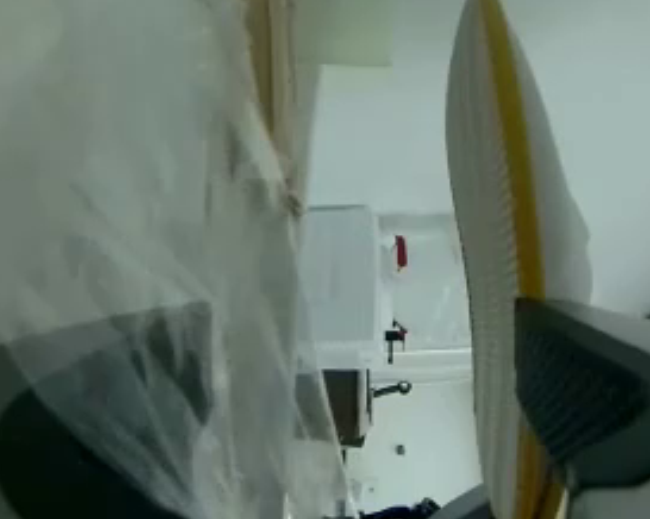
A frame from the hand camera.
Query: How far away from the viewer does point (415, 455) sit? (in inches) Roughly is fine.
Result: Point (415, 455) sits 180 in from the camera.
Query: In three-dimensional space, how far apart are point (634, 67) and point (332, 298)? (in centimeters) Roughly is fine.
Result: The direct distance between point (634, 67) and point (332, 298) works out to 62 cm.
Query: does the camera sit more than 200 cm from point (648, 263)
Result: No.
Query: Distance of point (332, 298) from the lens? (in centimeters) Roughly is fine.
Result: Point (332, 298) sits 66 cm from the camera.
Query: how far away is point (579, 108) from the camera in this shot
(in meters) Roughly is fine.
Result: Looking through the camera, point (579, 108) is about 0.43 m away.
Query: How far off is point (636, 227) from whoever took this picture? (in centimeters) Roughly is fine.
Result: Measured from the camera, point (636, 227) is 77 cm away.
